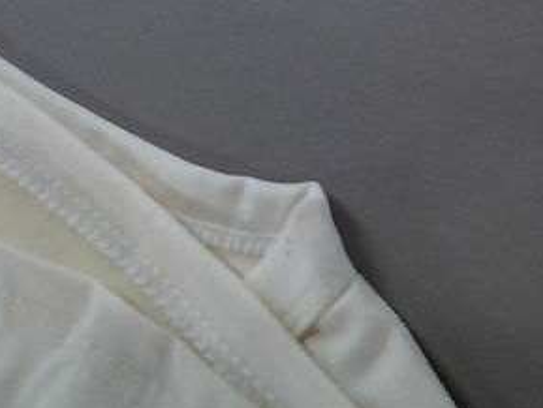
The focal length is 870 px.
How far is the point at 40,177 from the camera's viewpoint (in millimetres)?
210

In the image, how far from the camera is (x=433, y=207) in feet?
0.569

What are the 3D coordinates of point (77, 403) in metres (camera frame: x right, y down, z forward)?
(-0.043, 0.045, 0.198)

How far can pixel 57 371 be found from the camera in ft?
0.662

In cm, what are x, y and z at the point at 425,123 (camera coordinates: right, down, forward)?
(3.1, -1.6, 17.5)

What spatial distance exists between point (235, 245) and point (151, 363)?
0.104 ft

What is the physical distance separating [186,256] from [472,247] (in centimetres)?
6.2

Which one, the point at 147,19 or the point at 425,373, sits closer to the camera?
the point at 425,373

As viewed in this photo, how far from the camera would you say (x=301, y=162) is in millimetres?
187

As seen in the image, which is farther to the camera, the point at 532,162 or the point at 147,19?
the point at 147,19

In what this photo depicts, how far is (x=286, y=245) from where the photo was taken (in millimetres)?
181

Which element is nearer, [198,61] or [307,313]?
[307,313]

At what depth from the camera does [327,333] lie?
0.176 meters

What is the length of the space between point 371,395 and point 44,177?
0.094 metres

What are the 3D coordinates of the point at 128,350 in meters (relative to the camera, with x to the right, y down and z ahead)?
(-0.031, 0.032, 0.193)

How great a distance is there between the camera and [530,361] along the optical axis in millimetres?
163

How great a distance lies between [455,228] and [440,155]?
0.050 feet

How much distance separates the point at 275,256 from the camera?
0.596ft

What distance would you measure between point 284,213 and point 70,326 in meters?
0.057

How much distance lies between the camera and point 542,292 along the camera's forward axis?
0.163m
